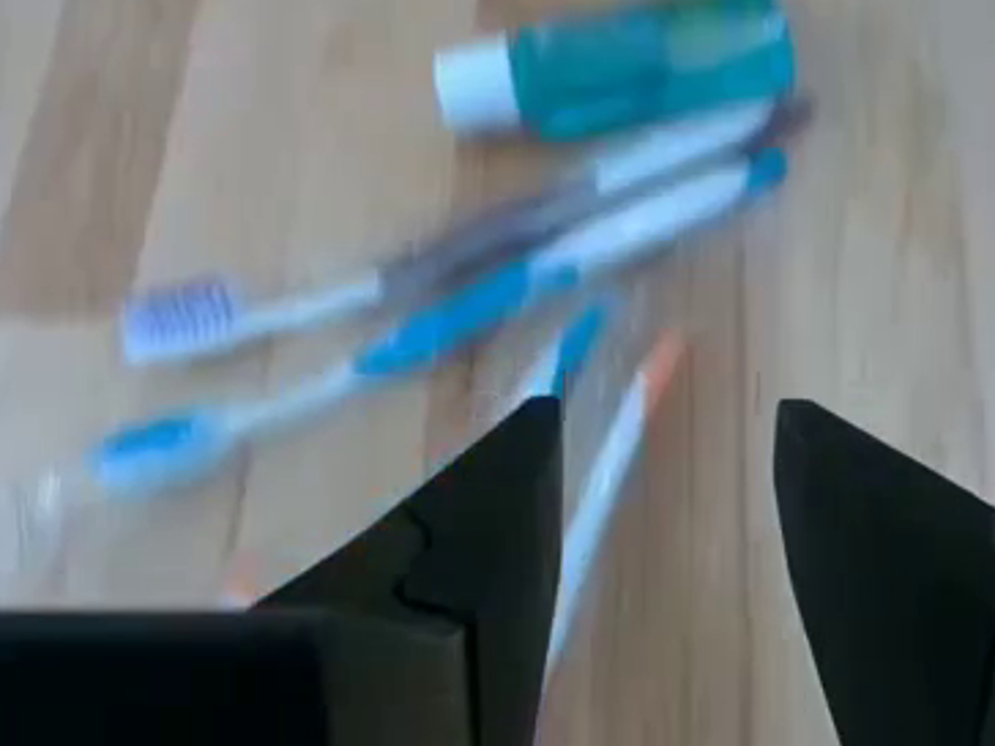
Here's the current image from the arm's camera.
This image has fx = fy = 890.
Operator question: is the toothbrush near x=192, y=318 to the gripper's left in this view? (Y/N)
Y
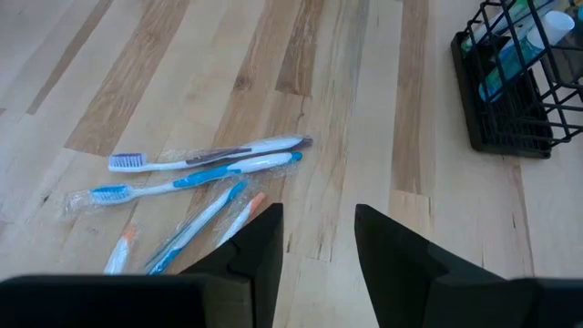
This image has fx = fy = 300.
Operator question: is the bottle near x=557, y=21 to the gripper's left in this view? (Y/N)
N
